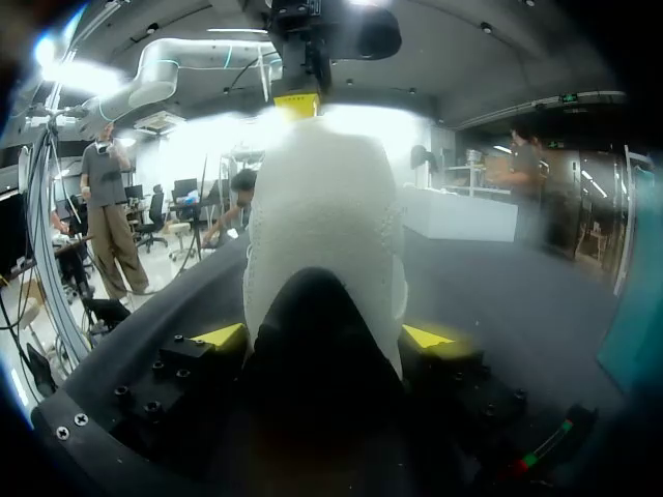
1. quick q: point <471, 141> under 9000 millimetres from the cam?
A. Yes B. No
A. Yes
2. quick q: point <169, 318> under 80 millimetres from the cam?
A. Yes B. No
B. No
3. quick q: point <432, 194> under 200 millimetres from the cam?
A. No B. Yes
A. No
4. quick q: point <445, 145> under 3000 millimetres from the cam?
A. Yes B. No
B. No
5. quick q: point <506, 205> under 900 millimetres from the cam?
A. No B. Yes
B. Yes
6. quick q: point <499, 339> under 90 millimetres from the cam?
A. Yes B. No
B. No
